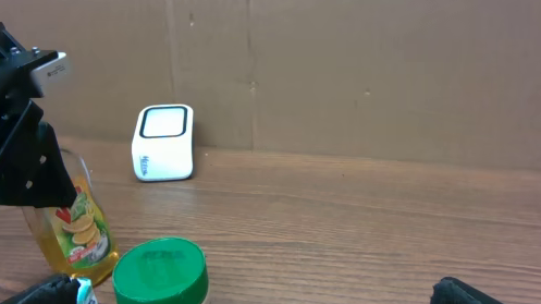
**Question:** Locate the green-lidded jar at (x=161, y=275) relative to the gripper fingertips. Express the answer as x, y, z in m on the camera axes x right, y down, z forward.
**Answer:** (-0.071, 0.043, 0.152)

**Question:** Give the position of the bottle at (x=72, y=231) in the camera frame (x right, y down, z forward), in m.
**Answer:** (-0.172, 0.060, 0.315)

